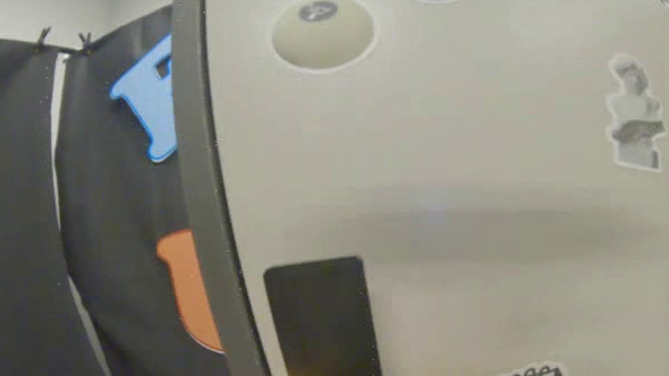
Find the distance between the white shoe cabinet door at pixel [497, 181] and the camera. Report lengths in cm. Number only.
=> 12.2
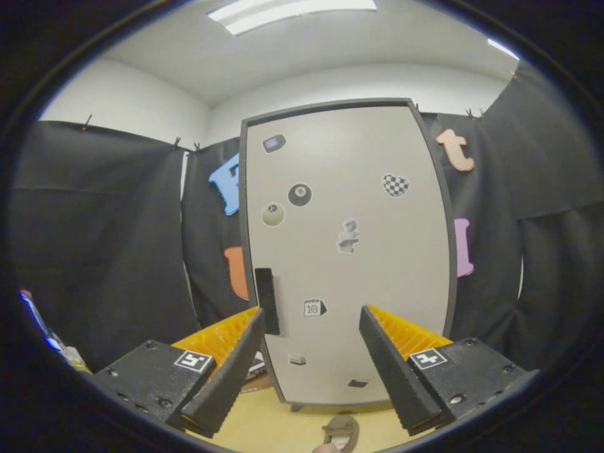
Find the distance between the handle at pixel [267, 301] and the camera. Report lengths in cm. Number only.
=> 32.5
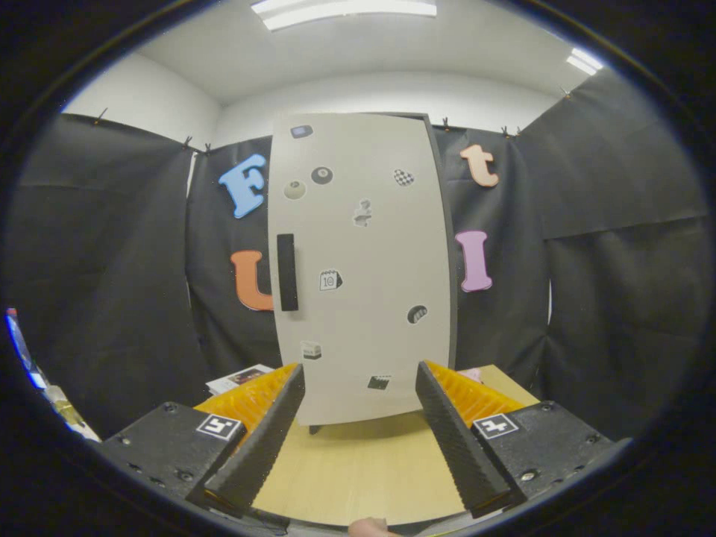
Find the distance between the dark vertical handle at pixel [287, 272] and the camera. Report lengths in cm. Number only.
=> 33.9
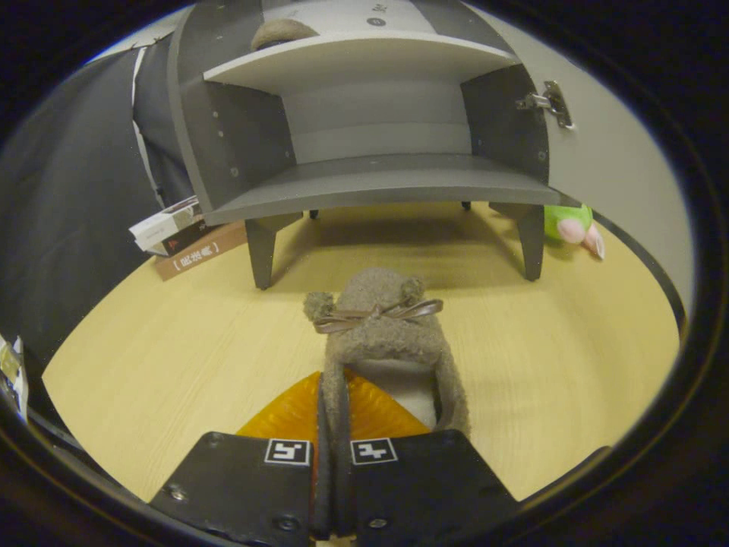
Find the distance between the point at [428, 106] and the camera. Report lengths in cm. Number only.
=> 32.7
